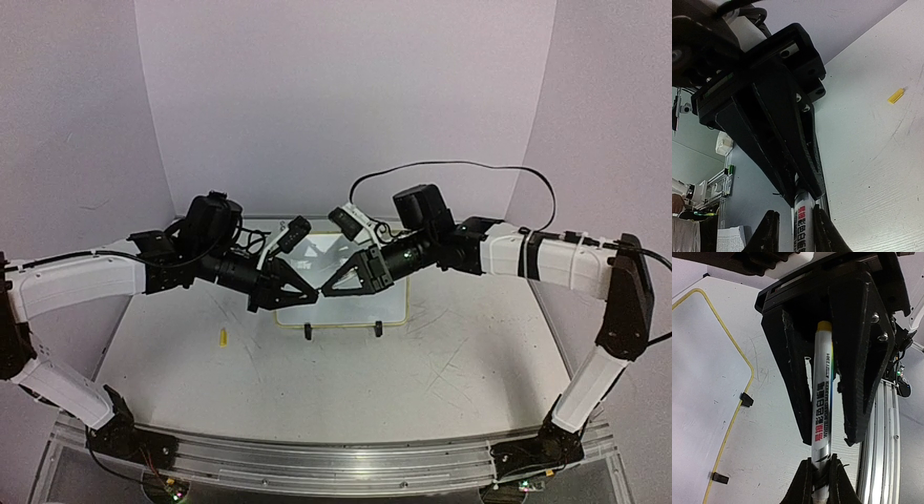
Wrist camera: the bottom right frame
How far must you still advance to be level with the marker at [822, 388]? Tell me briefly.
The marker at [822, 388] is 0.019m ahead.

how far left right up down to get on the marker at [822, 388]
Tell me briefly.
Correction is 0.000m left and 0.040m up.

